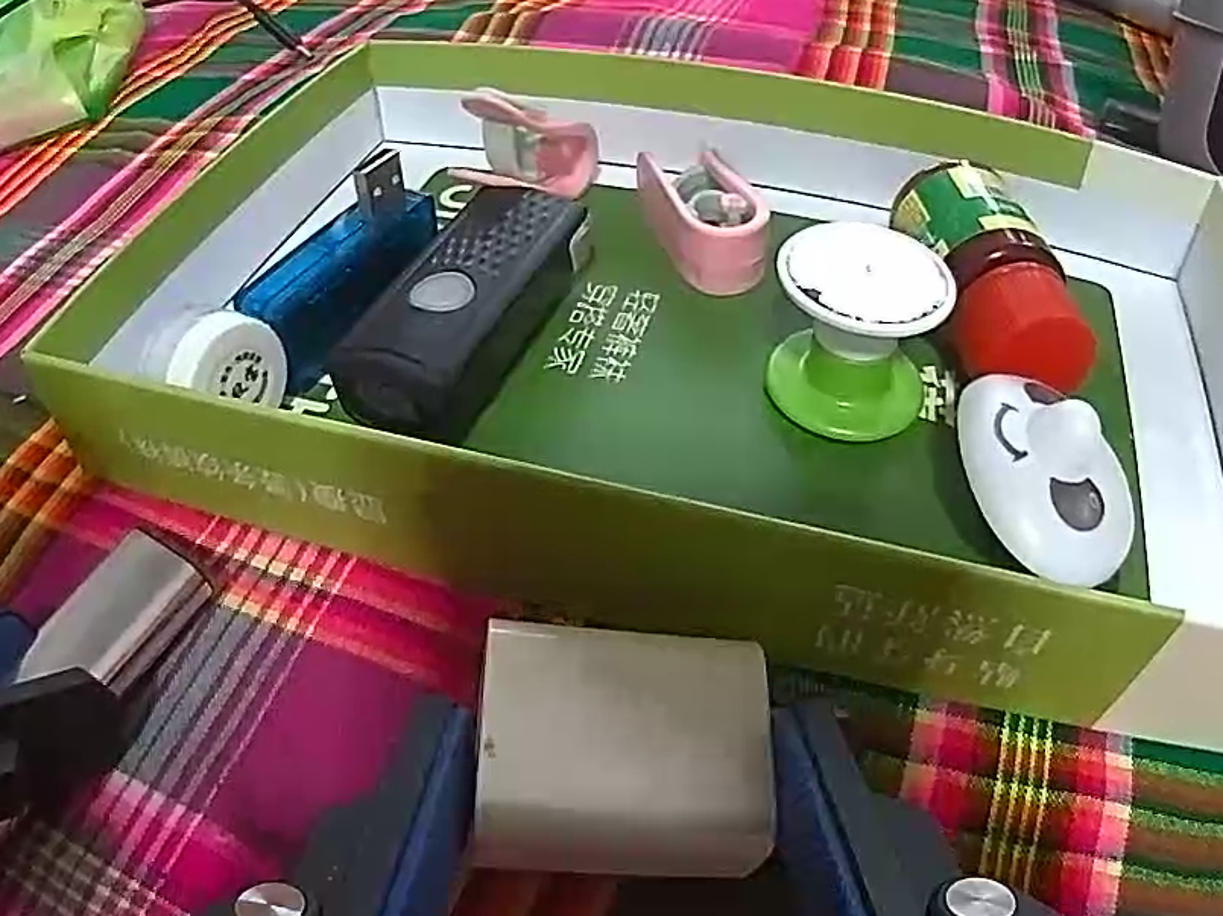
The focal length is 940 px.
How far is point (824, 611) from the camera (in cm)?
13.2
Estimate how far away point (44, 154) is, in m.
0.287
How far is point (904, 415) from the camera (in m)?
0.178
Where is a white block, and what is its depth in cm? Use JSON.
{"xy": [622, 764], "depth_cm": 11.4}
